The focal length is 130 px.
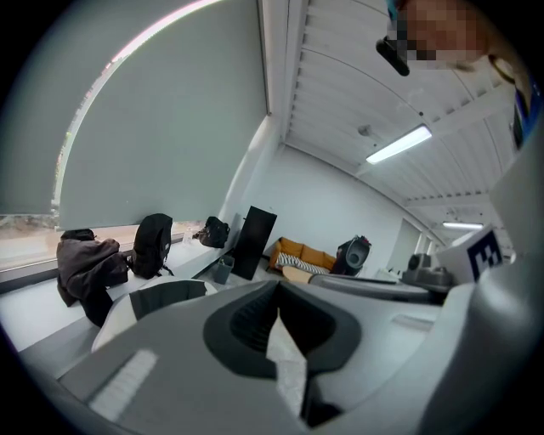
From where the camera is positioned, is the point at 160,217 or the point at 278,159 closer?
the point at 160,217

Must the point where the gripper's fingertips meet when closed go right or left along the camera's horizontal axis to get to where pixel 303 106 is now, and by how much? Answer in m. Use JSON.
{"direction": "right", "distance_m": 0.445}

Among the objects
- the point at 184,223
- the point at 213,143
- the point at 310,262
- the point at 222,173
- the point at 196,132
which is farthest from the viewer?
the point at 310,262

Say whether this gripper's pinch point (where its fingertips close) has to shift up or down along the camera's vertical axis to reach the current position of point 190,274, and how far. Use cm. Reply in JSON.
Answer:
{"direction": "down", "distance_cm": 52.4}

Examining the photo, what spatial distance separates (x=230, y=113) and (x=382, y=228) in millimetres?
4135

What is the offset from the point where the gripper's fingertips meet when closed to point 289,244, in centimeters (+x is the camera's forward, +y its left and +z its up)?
(261.4, -27.5, -50.9)

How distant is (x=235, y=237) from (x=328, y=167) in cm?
269.7

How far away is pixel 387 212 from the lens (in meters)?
2.992

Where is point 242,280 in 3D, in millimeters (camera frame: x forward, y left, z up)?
(1695, 482, -897)

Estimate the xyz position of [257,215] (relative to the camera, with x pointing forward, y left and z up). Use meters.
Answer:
(1.736, 0.251, 0.040)

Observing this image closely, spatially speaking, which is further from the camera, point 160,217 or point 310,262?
point 310,262

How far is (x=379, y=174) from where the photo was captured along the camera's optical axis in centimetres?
255.7

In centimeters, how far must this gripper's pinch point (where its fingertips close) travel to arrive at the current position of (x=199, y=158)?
117.3

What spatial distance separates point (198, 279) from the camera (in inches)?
51.38

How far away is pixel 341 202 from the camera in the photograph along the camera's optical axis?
9.608 ft

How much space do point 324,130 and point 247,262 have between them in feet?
9.015

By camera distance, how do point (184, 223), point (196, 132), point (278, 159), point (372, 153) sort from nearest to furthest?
1. point (196, 132)
2. point (184, 223)
3. point (372, 153)
4. point (278, 159)

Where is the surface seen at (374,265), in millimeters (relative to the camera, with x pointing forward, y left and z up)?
(2965, -2753, -1330)

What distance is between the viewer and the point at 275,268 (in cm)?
240.6

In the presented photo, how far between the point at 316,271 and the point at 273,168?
94.83 inches

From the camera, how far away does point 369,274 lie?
295.4 cm

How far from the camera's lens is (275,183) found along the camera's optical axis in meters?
2.867

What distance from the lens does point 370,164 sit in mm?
2306

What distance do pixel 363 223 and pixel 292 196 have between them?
1.986 meters

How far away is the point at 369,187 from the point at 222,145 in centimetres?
356.6

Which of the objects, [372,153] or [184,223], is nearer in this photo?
[184,223]

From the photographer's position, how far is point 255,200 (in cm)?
284.4
